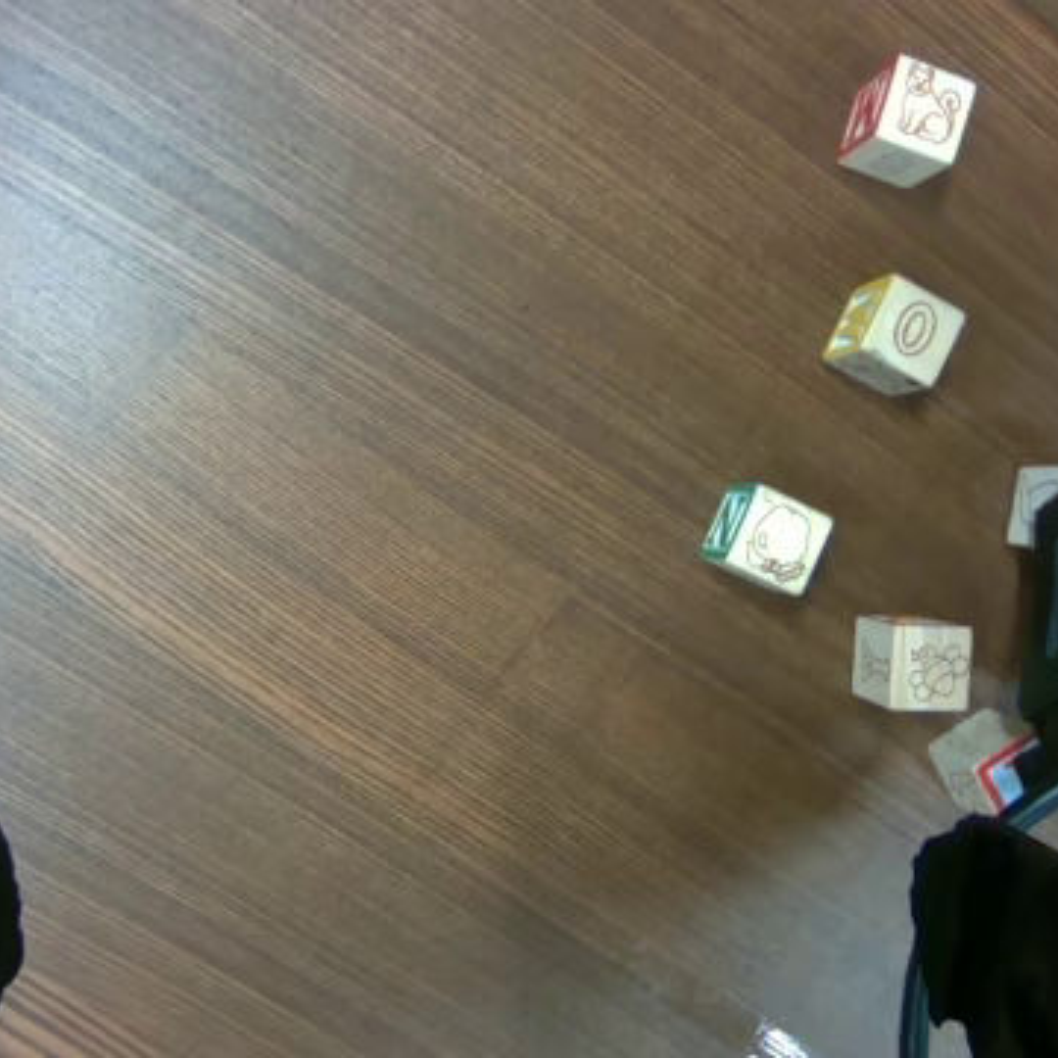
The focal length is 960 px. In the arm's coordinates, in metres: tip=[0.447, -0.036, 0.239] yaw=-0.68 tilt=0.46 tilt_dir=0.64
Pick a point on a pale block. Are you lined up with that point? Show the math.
Pale block: at (909, 116)
Going straight down, the gripper lands at: (398, 614)
Gap right in the image ~ 0.174 m
Gap up in the image ~ 0.176 m
Image right, in the arm's axes = (cos(yaw), sin(yaw)) = (cos(-0.68), sin(-0.68)) = (0.778, -0.629)
Image up, in the arm's axes = (-sin(yaw), cos(yaw)) = (0.629, 0.778)
Move = gap right * image right + gap up * image up = 0.174 * (0.778, -0.629) + 0.176 * (0.629, 0.778) = (0.246, 0.027) m
Goal = tip + move = (0.447, -0.036) + (0.246, 0.027) = (0.693, -0.009) m
Distance to move = sqrt(0.246**2 + 0.027**2) = 0.247 m
Lined up (within 0.02 m)? 0.247 >= 0.02, so no
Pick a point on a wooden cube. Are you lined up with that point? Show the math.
Wooden cube: at (765, 539)
Going straight down, the gripper lands at: (398, 614)
Gap right in the image ~ 0.125 m
Gap up in the image ~ 0.029 m
Image right, in the arm's axes = (cos(yaw), sin(yaw)) = (cos(-0.68), sin(-0.68)) = (0.778, -0.629)
Image up, in the arm's axes = (-sin(yaw), cos(yaw)) = (0.629, 0.778)
Move = gap right * image right + gap up * image up = 0.125 * (0.778, -0.629) + 0.029 * (0.629, 0.778) = (0.115, -0.056) m
Goal = tip + move = (0.447, -0.036) + (0.115, -0.056) = (0.562, -0.092) m
Distance to move = sqrt(0.115**2 + (-0.056)**2) = 0.128 m
Lined up (within 0.02 m)? 0.128 >= 0.02, so no
